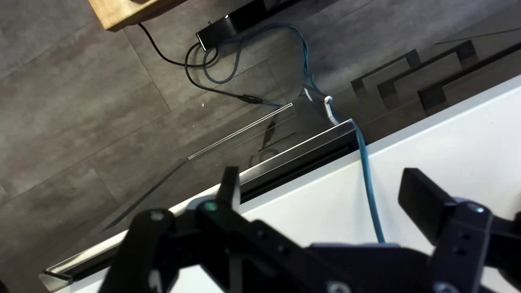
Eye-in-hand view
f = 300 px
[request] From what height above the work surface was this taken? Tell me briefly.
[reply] The lens's height over the work surface is 38.4 cm.
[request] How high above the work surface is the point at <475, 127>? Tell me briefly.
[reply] Measured up from the work surface, the point at <475, 127> is at 0.0 cm.
